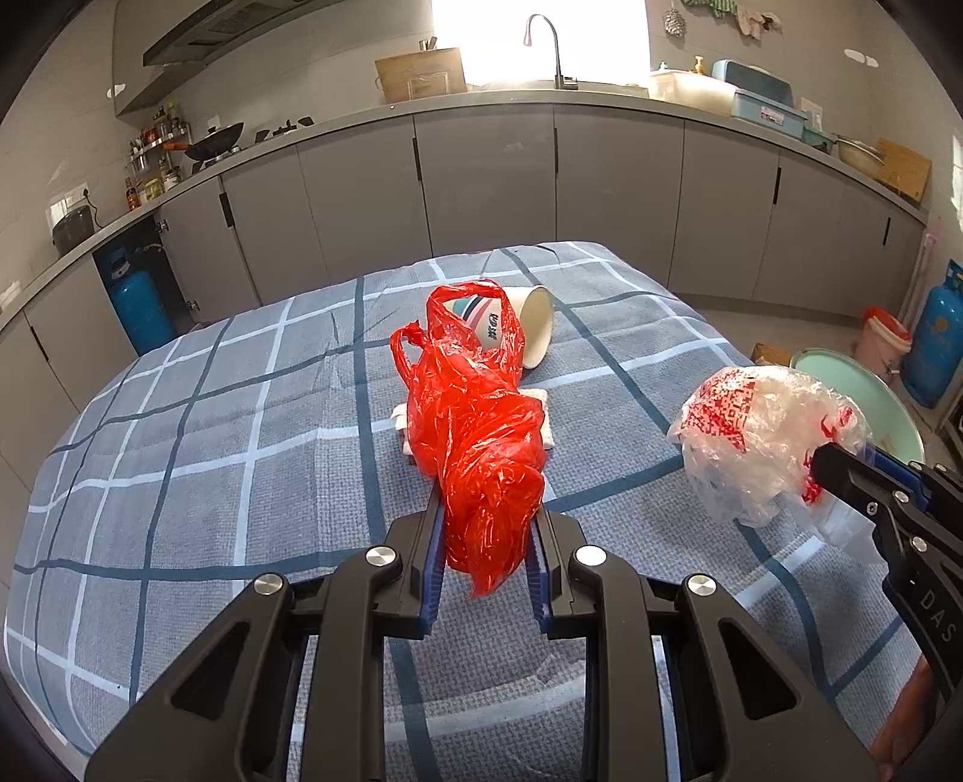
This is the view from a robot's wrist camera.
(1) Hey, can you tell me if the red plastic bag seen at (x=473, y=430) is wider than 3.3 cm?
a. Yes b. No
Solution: a
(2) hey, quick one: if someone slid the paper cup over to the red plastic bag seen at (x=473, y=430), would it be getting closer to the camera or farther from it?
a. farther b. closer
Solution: b
